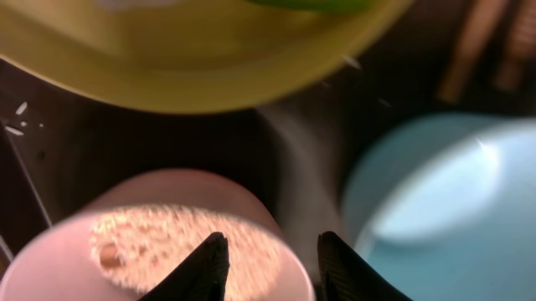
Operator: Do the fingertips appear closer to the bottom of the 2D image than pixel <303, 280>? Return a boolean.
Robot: false
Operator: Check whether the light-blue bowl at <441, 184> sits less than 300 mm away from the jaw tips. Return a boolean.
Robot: true
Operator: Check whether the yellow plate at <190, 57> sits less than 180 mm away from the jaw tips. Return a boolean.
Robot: true
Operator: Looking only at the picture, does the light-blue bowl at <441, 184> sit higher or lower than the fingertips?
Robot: higher
